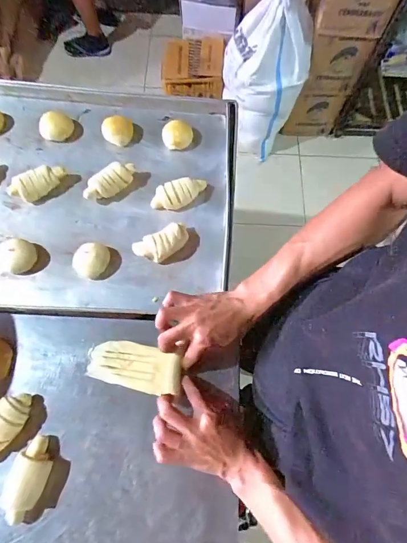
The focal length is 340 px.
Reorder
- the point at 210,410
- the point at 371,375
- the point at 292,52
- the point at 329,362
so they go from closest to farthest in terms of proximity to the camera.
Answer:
the point at 371,375 → the point at 329,362 → the point at 210,410 → the point at 292,52

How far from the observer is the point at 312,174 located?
1.784 meters

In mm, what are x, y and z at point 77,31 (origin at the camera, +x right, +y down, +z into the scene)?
(-702, -1333, 1901)

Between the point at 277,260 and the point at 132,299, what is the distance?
0.233 meters

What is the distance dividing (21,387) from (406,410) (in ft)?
1.609

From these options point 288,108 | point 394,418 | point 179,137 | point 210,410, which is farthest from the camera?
point 288,108

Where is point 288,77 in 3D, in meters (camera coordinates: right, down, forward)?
(0.343, -0.781, 1.375)

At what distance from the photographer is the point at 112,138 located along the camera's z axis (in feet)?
2.113

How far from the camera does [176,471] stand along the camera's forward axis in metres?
0.464

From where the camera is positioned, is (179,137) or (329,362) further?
(179,137)

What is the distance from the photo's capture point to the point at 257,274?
0.464 metres

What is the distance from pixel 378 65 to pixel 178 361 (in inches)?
60.78

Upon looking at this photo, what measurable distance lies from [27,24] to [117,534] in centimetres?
228.5

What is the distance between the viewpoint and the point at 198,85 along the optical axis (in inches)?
59.10

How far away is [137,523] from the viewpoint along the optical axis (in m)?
0.449

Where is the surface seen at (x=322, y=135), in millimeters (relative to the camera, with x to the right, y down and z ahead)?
(625, -711, 1787)

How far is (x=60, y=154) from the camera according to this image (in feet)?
2.155

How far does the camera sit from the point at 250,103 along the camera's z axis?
1431 millimetres

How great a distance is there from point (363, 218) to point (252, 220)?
118.0cm

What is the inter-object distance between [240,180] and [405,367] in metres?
1.640

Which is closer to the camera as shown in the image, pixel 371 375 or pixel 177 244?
pixel 371 375

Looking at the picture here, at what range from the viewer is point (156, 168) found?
64.8 cm

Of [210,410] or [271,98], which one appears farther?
[271,98]
